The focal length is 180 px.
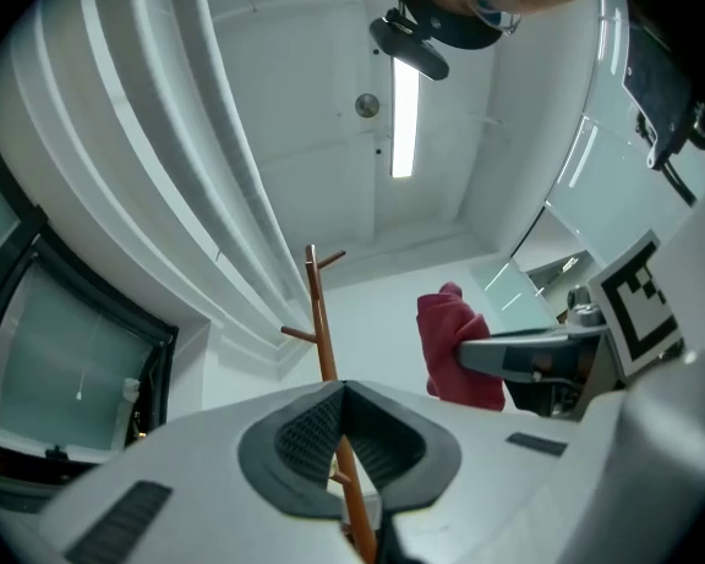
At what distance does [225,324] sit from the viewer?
1069mm

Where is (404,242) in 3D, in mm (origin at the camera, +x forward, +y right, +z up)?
(2562, 735, 557)

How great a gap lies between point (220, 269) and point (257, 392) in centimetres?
97.8

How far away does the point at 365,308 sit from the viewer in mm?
1988

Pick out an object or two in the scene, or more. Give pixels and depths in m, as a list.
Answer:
- pole (318, 330): 0.373 m

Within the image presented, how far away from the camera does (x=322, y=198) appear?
1961 millimetres

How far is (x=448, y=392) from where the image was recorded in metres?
0.145

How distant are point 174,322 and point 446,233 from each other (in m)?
3.183

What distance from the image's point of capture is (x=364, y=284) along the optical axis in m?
2.197

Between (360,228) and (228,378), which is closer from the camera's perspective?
(228,378)

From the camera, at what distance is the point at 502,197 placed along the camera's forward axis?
190.3 centimetres

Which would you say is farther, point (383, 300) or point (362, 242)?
point (362, 242)

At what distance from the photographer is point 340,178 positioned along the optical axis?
1.831m

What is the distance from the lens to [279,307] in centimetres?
126.1

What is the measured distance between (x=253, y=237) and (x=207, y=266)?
1.163 metres

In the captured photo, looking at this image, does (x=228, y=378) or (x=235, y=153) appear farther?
(x=228, y=378)

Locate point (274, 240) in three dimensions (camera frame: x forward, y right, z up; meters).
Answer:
(0.810, -0.359, 0.197)

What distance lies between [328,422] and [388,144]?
2.200 meters
